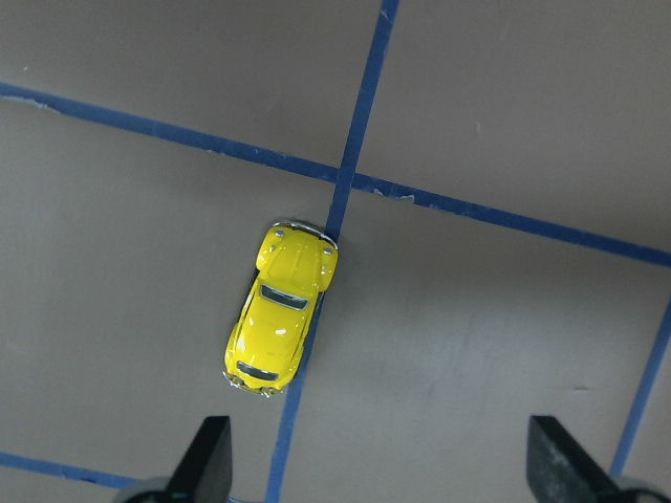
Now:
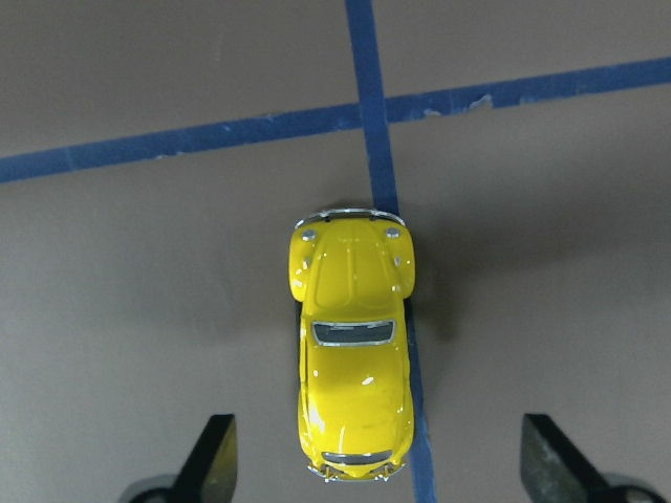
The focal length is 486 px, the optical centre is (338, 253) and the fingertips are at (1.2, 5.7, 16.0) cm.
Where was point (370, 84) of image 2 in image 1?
[350, 161]
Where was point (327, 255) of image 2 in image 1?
[285, 249]
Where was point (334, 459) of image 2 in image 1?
[243, 369]
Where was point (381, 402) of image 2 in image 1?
[283, 343]
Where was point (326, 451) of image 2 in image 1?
[241, 360]
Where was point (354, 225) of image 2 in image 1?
[308, 238]
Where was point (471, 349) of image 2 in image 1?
[348, 338]
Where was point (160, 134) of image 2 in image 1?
[216, 138]
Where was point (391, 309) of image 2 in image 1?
[309, 294]
